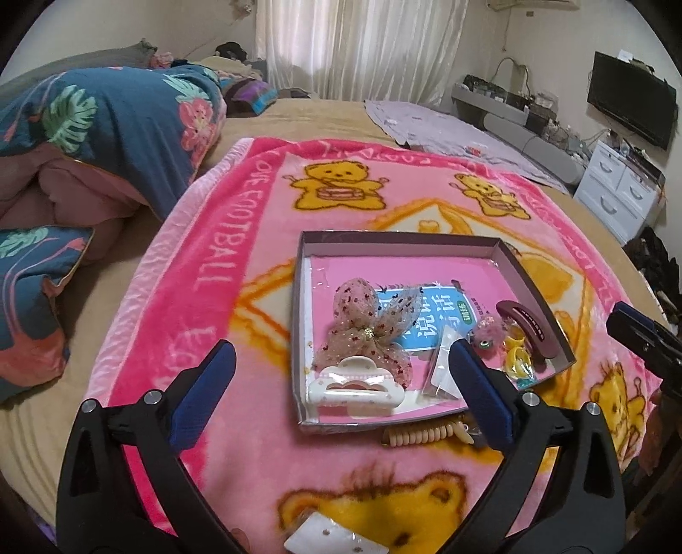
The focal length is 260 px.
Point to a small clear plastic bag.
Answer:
(441, 367)

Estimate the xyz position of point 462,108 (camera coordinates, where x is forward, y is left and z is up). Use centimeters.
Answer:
(229.9, -136.9, 182.8)

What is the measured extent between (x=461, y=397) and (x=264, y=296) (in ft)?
0.767

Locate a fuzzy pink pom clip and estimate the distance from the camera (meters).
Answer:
(484, 335), 0.240 meters

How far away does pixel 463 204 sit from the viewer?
0.497 m

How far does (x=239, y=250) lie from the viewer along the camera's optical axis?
342 millimetres

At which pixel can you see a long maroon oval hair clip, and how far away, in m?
(531, 330), 0.243 m

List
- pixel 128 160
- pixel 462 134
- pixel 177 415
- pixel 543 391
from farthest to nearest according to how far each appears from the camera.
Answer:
pixel 462 134 → pixel 128 160 → pixel 543 391 → pixel 177 415

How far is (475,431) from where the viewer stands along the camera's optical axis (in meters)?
0.167

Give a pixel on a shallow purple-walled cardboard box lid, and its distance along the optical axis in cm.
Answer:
[401, 239], 34.2 cm

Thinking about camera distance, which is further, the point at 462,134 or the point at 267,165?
the point at 462,134

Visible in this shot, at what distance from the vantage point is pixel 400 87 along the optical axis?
2.205m

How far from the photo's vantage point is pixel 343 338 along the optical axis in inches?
8.99

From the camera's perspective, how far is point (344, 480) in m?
0.156

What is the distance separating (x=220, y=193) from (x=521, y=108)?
262.4cm

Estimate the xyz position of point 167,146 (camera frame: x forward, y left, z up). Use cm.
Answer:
(30.9, 26.7, 19.4)

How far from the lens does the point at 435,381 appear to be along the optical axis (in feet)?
0.679

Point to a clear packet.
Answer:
(518, 358)

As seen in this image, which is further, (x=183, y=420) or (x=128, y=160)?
(x=128, y=160)

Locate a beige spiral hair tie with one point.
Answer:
[420,435]

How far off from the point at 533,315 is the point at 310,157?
0.552 meters

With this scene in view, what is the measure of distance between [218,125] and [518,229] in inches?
25.88

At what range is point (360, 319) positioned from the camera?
23.9 cm
